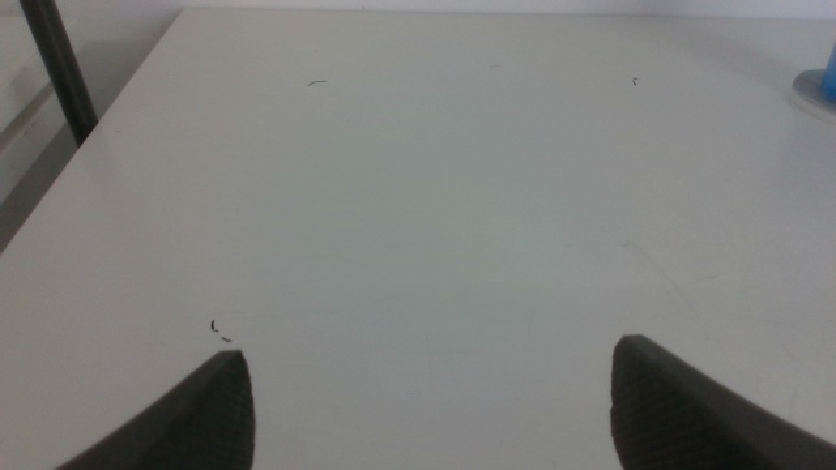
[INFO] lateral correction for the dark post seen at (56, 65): Left: 23.0 centimeters
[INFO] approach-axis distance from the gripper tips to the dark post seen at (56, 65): 28.7 centimeters
